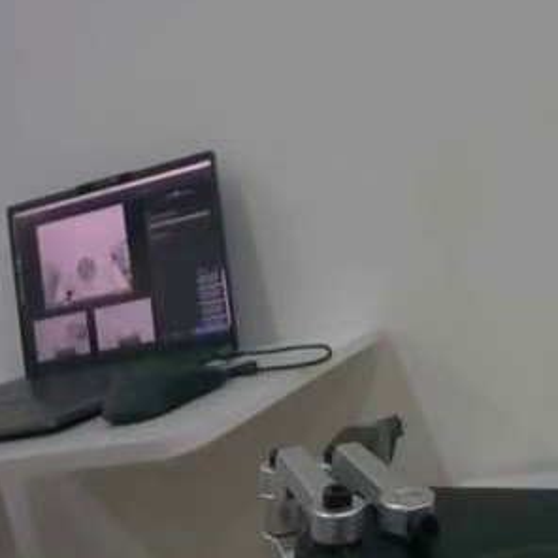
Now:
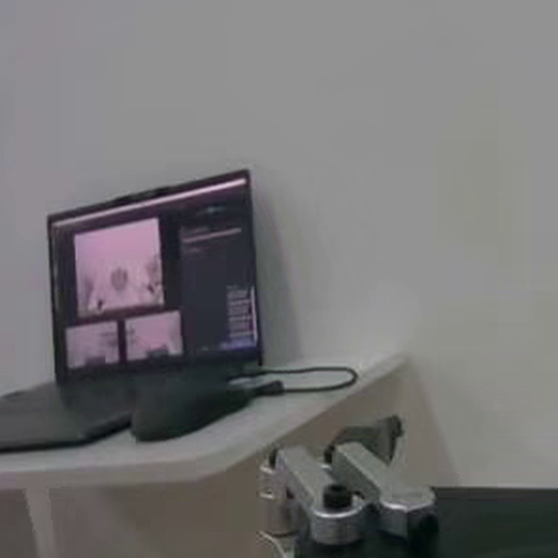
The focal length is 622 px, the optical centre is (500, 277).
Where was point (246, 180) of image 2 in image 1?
[210, 161]
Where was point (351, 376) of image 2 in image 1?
[326, 352]
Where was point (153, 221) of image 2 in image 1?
[118, 208]
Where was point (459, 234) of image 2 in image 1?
[429, 207]
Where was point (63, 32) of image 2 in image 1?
[10, 16]
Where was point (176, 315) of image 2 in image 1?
[146, 302]
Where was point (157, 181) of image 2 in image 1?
[121, 168]
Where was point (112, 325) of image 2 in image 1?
[81, 315]
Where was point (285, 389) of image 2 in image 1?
[259, 368]
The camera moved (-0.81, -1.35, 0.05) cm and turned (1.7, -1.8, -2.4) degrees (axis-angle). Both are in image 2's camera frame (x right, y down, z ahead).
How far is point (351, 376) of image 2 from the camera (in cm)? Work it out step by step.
Same point in image 1: (326, 352)
Lens distortion: small
Corrected for the turn = (326, 352) rotated by (-1.7, 1.8, 2.4) degrees = (343, 363)
Parallax in y = 363 − 376 = -13 px
Pixels from centre = 363 − 277 = 86 px
Depth = (focal length × move down − pixels from centre × move ahead) ÷ parallax = (622 × (-1.35) − 86 × 0.05) ÷ (-13) = (-839.7 − 4.3) ÷ (-13) = -844 ÷ (-13) = 64.9 cm
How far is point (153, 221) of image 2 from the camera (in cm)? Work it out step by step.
Same point in image 1: (118, 208)
Lens distortion: small
Corrected for the turn = (118, 208) rotated by (-1.7, 1.8, 2.4) degrees = (148, 213)
Parallax in y = 213 − 221 = -8 px, too small to triangulate
Depth ≈ 86.4 cm
